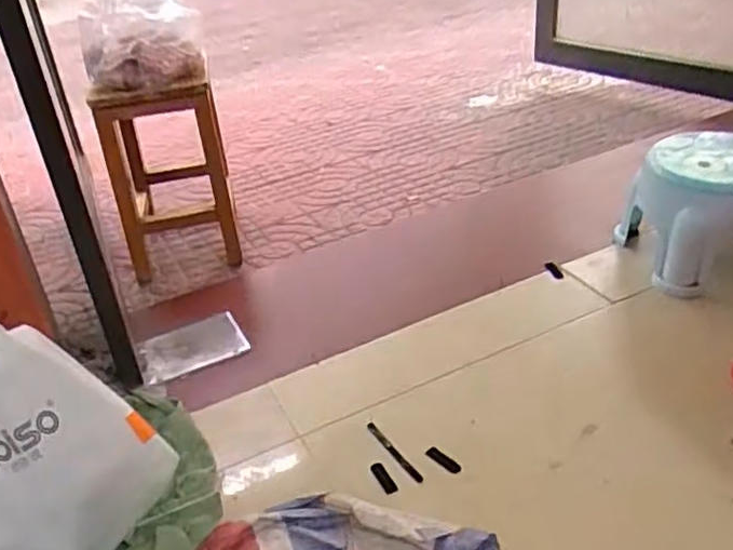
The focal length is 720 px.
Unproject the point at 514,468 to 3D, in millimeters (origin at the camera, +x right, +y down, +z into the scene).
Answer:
(196, 256, 957)

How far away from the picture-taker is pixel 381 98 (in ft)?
7.250

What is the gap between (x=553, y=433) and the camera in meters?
1.021

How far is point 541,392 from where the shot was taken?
1.091 meters

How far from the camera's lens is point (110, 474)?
81.2 cm

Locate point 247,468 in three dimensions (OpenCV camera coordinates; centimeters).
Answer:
(-16.6, 27.1, 100.7)

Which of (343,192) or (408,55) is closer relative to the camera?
(343,192)

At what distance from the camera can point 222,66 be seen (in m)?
2.194

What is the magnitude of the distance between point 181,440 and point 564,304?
0.683m

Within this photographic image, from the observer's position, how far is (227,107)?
6.843 feet

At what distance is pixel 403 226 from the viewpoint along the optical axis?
1.567 meters

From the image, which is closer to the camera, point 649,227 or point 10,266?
point 10,266

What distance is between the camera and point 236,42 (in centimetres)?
251.2

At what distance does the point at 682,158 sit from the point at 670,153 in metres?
0.023

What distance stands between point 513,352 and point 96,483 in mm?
656

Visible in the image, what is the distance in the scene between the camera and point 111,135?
4.182 ft

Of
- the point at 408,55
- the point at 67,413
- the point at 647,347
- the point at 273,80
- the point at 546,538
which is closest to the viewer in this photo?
the point at 67,413

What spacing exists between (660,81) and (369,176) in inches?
39.03

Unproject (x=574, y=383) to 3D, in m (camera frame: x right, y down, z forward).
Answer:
(0.320, 0.166, 1.111)

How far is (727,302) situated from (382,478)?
69.6 centimetres

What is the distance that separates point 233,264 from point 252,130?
0.734 meters

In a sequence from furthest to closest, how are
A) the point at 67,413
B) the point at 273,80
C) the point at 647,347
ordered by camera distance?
the point at 273,80 → the point at 647,347 → the point at 67,413

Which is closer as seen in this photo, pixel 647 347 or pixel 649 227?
pixel 647 347
